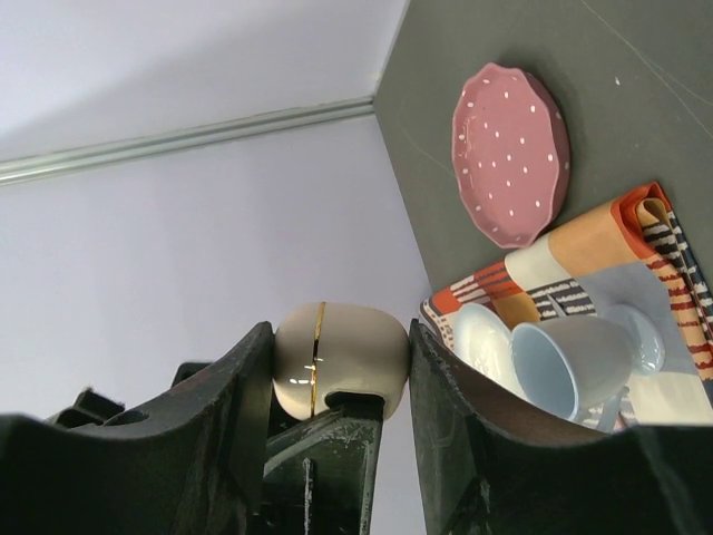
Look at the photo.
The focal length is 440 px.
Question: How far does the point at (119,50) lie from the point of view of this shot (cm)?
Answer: 61

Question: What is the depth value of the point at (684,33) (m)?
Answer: 0.28

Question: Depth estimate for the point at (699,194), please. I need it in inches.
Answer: 12

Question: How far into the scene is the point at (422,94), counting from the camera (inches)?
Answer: 26

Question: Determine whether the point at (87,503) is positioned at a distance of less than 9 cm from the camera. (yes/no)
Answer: Yes

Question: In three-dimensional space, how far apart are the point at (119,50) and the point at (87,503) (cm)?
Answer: 72

